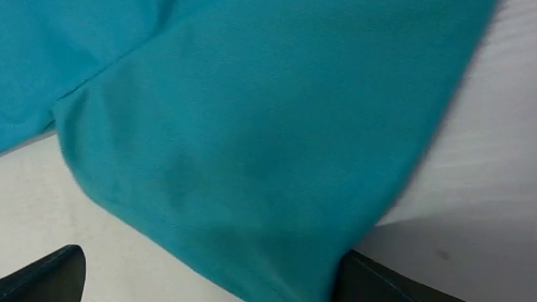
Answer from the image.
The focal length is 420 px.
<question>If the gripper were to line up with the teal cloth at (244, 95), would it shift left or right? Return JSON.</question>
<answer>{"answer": "right"}</answer>
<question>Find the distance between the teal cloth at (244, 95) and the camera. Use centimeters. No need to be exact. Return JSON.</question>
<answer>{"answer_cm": 15}</answer>
